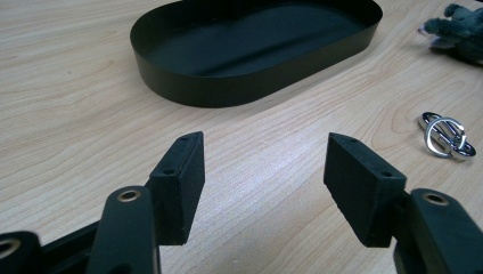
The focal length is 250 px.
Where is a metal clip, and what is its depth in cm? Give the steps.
Pixel: (443, 128)
Endpoints: (426, 145), (463, 126)
Span in pixels = sqrt((463 - 426)^2 + (145 - 126)^2) = 42 px
True span ≈ 3.2 cm
Distance = focal length * true span / span in pixels = 250 * 3.2 / 42 = 19.0 cm
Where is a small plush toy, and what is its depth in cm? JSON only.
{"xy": [458, 31], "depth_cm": 26.6}
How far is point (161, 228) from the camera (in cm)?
7.3
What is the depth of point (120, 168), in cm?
16.4
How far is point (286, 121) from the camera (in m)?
0.20
